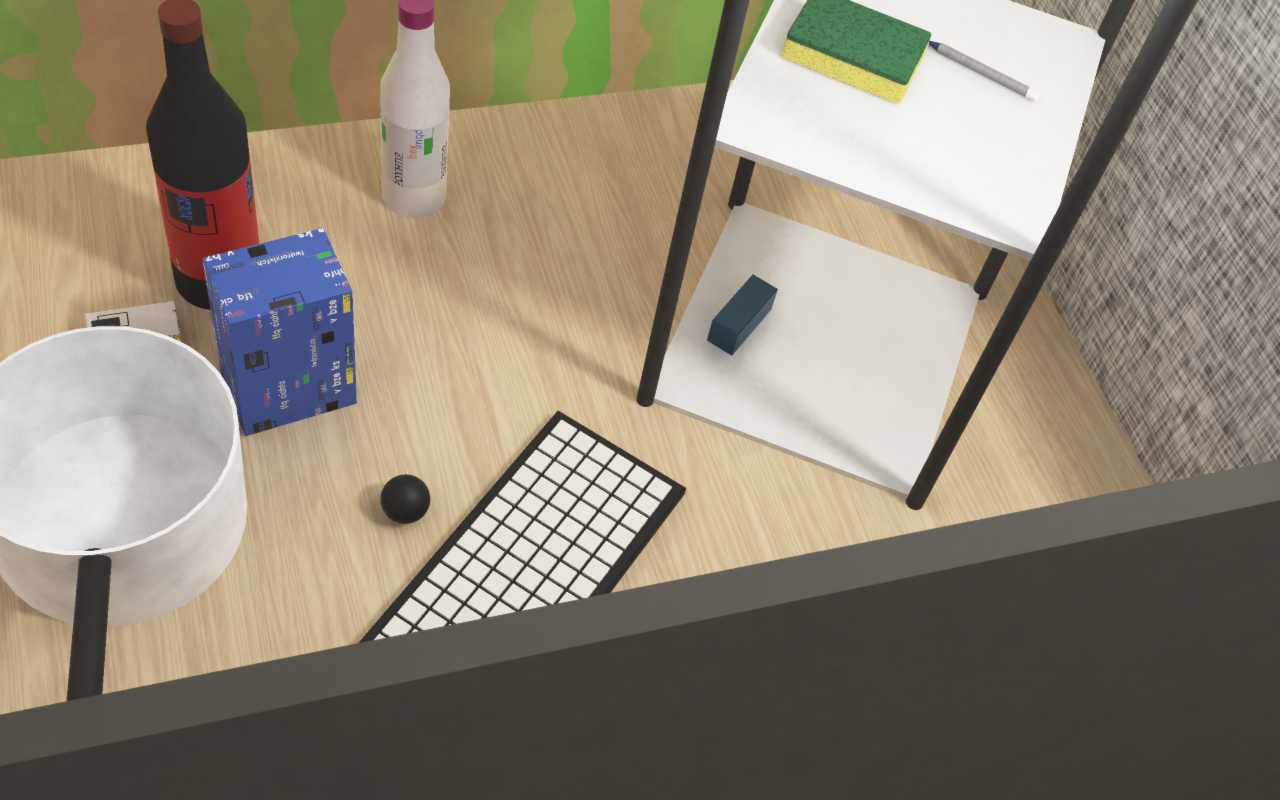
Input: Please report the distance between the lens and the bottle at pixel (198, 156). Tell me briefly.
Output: The camera is 116.6 cm from the bottle at pixel (198, 156).
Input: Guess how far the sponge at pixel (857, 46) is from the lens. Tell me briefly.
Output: Roughly 109.9 cm.
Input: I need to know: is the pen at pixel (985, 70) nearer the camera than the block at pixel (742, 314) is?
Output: yes
